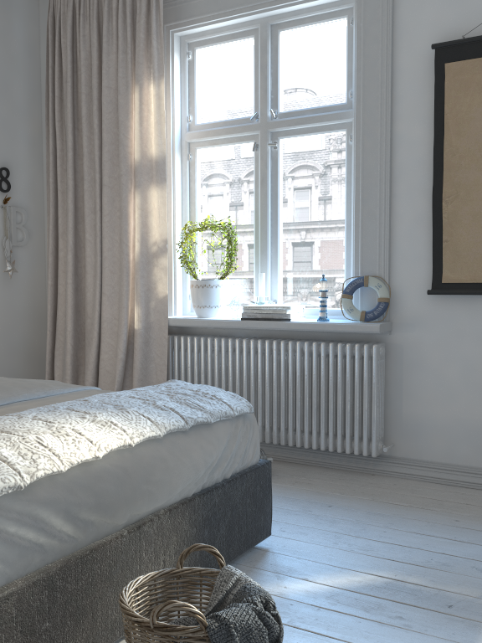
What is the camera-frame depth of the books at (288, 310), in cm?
389.7
